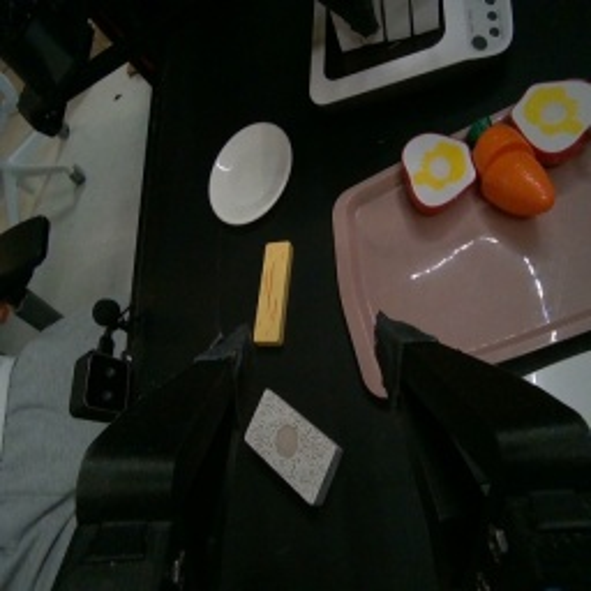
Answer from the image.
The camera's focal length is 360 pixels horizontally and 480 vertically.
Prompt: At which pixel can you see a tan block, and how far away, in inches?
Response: (278, 294), 13.5 in

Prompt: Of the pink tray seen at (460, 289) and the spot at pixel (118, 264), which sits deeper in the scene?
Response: spot at pixel (118, 264)

